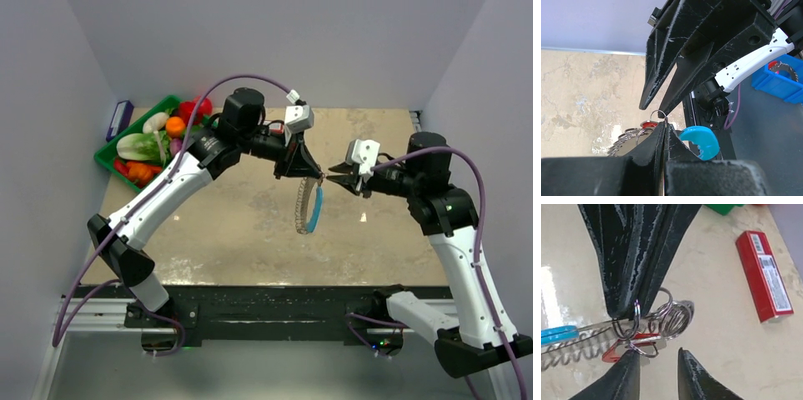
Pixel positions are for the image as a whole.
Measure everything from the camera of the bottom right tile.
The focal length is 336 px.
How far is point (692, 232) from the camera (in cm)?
67.1
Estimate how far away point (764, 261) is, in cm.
65.5
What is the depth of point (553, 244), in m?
0.55
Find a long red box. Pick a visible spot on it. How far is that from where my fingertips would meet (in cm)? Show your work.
Where the fingertips would meet: pixel (657, 356), depth ~ 14.9 cm
Long red box: pixel (764, 275), depth ~ 64.2 cm
Ahead = object depth - fingertip depth = 64.2 - 14.9 = 49.3 cm
Right of the fingertips ~ 20.0 cm
Down from the fingertips ~ -9.5 cm
Total distance = sqrt(ahead**2 + right**2 + down**2) = sqrt(49.3**2 + 20.0**2 + (-9.5)**2) = 54.0 cm
